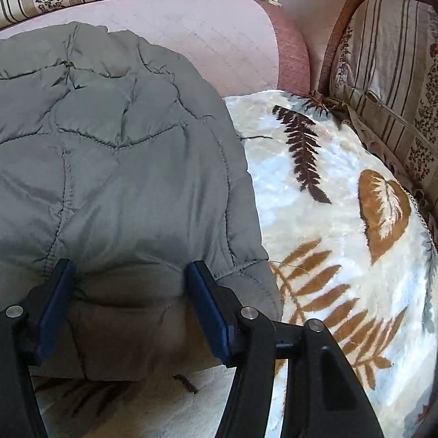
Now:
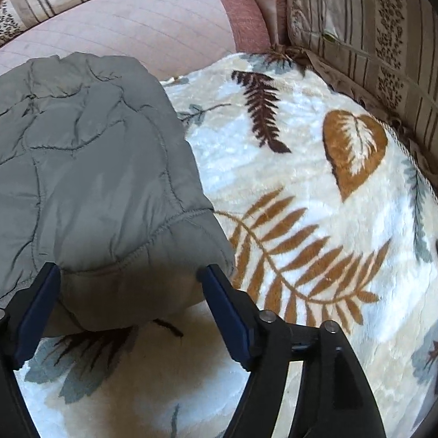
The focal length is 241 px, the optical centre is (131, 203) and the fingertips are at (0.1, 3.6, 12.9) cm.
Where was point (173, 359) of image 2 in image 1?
[182, 418]
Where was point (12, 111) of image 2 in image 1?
[40, 74]
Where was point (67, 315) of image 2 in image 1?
[75, 352]
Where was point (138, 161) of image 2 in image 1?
[197, 182]
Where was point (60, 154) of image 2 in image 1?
[99, 149]
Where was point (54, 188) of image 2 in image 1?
[86, 193]
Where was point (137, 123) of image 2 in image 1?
[199, 135]
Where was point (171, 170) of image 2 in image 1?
[231, 203]
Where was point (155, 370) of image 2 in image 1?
[159, 428]
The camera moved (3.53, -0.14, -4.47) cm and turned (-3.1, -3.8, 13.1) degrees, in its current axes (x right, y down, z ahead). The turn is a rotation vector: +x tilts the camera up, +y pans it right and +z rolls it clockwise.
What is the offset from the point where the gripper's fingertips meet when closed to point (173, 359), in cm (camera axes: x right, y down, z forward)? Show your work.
In image 1: (182, 418)
Lens distortion: too large to triangulate
Estimated depth ~ 14.9 cm
Right of the camera ~ 3.1 cm
Down from the camera ~ 11.6 cm
Offset = (right, down, depth) - fingertips = (3.1, 11.6, 14.9) - (0.1, 3.6, 12.9) = (3.0, 8.0, 2.0) cm
Between the fingers? no
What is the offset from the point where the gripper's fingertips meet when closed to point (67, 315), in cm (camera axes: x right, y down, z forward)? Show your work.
In image 1: (75, 352)
Lens distortion: large, but it mostly cancels out here
Without the rotation = (75, 352) rotated by (3.1, 3.8, -13.1) degrees = (125, 340)
Parallax in x = 125 - 67 = 58 px
Pixels from centre = 125 - 131 = -6 px
Depth = (focal length * move right - pixels from centre * move ahead) / parallax = (241 * 3.53 - (-6) * (-4.47)) / 58 = (850.73 - 26.82) / 58 = 823.91 / 58 = 14.2 cm
Right of the camera ~ -4.2 cm
Down from the camera ~ 7.4 cm
Offset = (right, down, depth) - fingertips = (-4.2, 7.4, 14.2) - (0.1, 3.6, 12.9) = (-4.3, 3.8, 1.3) cm
Between the fingers? no
